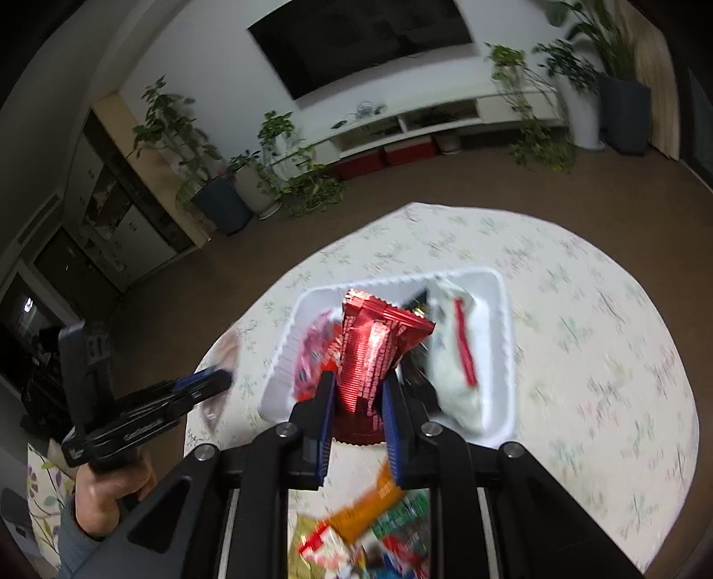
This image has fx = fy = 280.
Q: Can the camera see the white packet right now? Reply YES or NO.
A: YES.
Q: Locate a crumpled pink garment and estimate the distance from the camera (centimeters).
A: I can't answer that: there isn't a crumpled pink garment in the photo.
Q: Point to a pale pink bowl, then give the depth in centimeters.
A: I can't find the pale pink bowl in this picture.
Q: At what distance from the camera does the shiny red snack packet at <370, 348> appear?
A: 11.6 centimetres.
